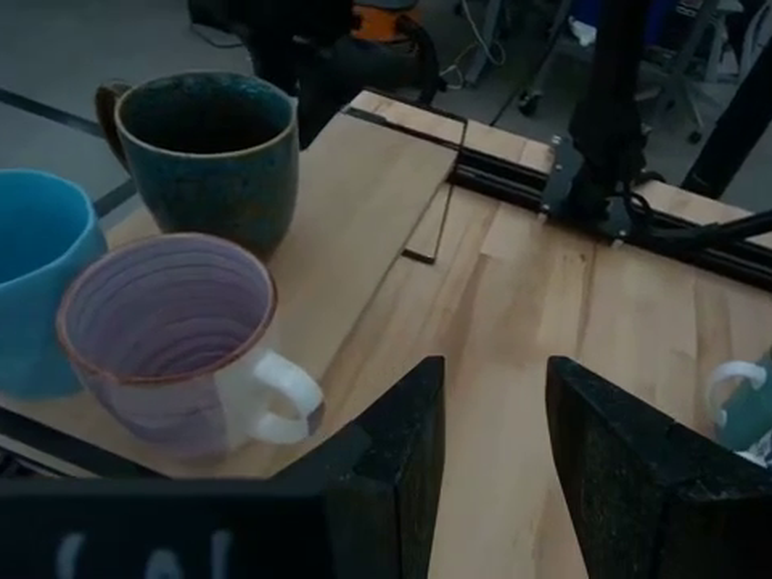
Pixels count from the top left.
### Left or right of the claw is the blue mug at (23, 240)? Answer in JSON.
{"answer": "left"}

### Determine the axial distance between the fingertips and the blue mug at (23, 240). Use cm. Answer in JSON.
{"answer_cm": 17.1}

